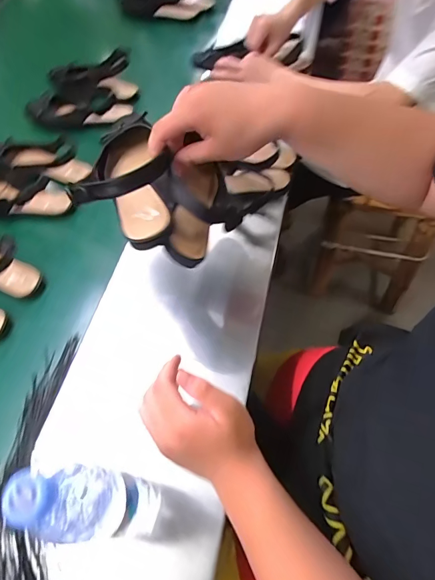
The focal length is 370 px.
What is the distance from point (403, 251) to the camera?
1.081 meters

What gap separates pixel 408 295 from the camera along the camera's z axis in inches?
50.84

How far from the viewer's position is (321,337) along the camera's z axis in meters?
1.452

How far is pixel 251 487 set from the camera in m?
0.367

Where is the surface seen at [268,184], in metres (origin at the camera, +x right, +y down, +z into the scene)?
(0.085, -0.177, 0.622)

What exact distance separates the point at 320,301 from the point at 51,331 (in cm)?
110.1

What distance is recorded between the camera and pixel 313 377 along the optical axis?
593mm

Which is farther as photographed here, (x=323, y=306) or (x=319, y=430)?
(x=323, y=306)

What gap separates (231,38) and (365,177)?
1.200 meters

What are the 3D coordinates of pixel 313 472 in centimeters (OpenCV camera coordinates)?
(12.1, 23.1, 47.2)

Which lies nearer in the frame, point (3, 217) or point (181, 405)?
point (181, 405)

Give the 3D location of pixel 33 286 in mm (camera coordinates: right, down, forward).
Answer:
(-305, -6, 616)

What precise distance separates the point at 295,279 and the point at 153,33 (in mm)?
1034

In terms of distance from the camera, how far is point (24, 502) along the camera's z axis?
248 mm

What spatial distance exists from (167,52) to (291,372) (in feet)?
3.908

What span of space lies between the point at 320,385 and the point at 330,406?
7.8 centimetres

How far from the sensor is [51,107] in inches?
33.67

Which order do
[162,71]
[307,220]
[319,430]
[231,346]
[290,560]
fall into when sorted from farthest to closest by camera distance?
1. [307,220]
2. [162,71]
3. [231,346]
4. [319,430]
5. [290,560]

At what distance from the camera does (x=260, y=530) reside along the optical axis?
35.8 centimetres

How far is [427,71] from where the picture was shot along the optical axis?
0.597 metres

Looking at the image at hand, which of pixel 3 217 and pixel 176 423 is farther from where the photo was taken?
pixel 3 217

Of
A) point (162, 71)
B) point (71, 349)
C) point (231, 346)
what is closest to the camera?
point (71, 349)

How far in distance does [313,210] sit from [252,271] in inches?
37.14
